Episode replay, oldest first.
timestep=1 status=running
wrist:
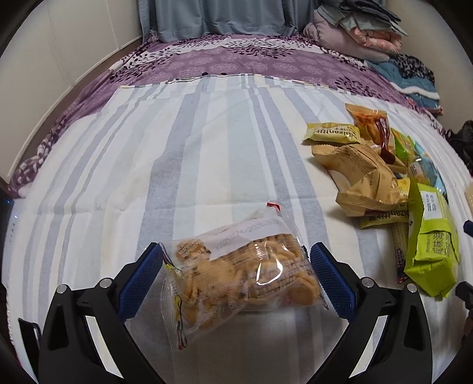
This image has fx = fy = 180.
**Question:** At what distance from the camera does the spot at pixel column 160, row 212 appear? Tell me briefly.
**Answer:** Depth: 152 millimetres.

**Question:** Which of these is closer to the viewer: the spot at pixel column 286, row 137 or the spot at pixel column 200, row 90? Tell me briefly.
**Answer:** The spot at pixel column 286, row 137, it seems.

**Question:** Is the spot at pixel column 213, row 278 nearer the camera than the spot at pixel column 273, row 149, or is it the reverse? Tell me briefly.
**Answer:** Closer: the spot at pixel column 213, row 278

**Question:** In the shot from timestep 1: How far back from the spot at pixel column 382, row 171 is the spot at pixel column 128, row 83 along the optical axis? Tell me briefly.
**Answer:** Approximately 371 millimetres.

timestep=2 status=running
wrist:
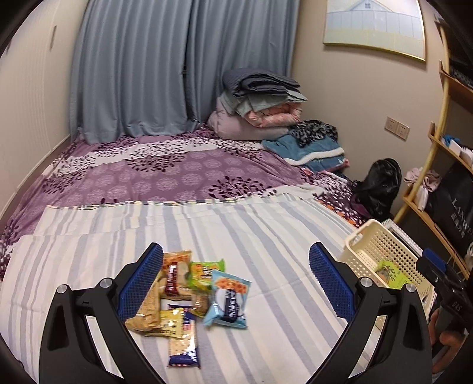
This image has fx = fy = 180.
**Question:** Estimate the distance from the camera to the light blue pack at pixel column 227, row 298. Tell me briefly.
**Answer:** About 269 millimetres.

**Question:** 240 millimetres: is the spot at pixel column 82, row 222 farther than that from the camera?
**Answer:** yep

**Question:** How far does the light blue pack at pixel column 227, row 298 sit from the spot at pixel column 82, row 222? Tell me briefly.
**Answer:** Approximately 560 millimetres.

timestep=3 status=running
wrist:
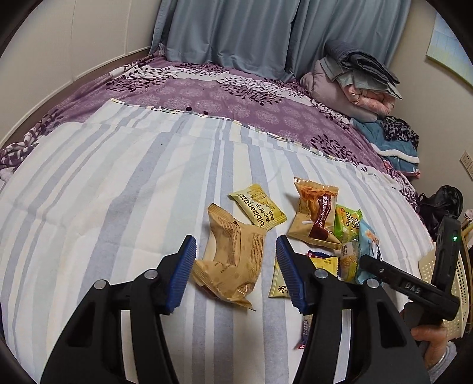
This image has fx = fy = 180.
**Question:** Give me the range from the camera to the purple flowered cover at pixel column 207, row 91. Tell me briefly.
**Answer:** I'd estimate 670 millimetres.

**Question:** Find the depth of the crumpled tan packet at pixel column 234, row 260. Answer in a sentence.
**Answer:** The camera is 157 millimetres from the crumpled tan packet at pixel column 234, row 260.

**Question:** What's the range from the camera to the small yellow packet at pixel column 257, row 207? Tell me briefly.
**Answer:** 238 millimetres.

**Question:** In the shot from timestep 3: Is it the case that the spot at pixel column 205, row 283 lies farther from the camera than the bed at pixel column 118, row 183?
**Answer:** nope

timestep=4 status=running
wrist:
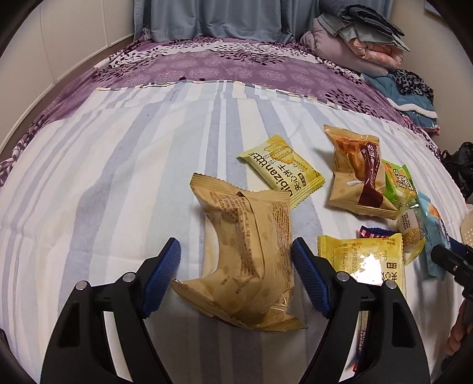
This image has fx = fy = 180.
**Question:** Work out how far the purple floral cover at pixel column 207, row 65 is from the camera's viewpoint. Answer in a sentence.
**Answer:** The camera is 509 millimetres from the purple floral cover at pixel column 207, row 65.

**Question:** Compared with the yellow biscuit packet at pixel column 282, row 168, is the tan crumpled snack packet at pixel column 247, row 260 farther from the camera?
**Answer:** nope

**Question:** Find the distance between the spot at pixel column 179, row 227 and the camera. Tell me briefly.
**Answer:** Maybe 129 millimetres.

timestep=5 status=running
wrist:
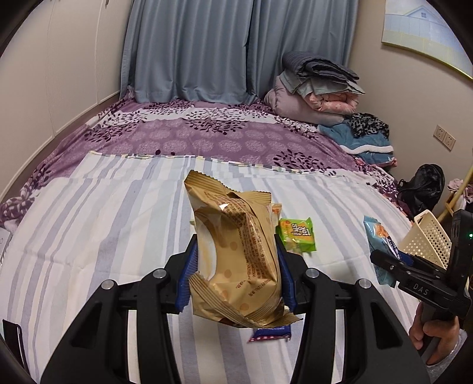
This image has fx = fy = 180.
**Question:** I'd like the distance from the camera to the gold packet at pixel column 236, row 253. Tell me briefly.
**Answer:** I'd estimate 91 millimetres.

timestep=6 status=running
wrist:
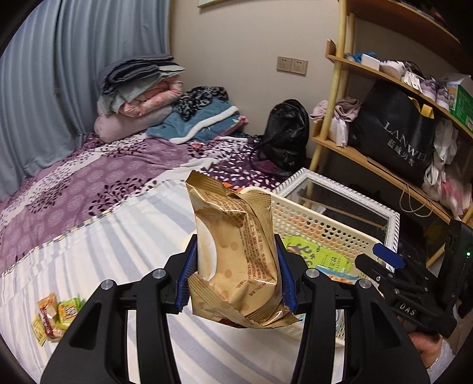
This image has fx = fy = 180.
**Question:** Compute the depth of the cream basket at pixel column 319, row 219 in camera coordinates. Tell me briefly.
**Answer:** Around 289 millimetres.

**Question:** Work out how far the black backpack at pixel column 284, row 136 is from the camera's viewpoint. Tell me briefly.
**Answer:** 726 millimetres from the camera.

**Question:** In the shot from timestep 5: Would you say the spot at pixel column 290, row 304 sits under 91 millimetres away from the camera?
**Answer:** yep

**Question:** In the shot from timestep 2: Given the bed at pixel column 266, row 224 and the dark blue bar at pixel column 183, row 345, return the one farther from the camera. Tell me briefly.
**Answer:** The more distant is the bed.

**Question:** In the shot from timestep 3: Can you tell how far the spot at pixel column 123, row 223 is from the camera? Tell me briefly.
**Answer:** About 184 millimetres.

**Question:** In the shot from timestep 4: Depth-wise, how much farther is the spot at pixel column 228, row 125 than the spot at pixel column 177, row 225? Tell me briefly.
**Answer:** My estimate is 89 millimetres.

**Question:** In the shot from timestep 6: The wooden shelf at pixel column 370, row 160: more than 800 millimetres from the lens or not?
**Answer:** nope

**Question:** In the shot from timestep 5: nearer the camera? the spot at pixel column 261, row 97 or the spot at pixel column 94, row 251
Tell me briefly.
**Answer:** The spot at pixel column 94, row 251 is closest.

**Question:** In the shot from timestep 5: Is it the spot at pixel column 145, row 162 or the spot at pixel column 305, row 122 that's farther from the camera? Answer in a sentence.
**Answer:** The more distant is the spot at pixel column 305, row 122.

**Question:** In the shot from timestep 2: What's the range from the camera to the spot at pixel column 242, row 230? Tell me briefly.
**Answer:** That's 485 millimetres.

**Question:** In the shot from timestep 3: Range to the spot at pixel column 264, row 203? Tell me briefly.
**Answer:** Close to 244 millimetres.

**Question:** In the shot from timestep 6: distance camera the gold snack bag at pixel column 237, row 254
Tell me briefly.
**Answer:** It's roughly 91 millimetres from the lens.

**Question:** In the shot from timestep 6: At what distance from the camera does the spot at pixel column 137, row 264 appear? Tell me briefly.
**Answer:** About 312 millimetres.

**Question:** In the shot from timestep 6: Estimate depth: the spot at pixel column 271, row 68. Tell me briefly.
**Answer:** Approximately 814 millimetres.

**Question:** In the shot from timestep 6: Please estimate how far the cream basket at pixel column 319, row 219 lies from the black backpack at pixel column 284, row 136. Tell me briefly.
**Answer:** Close to 528 millimetres.

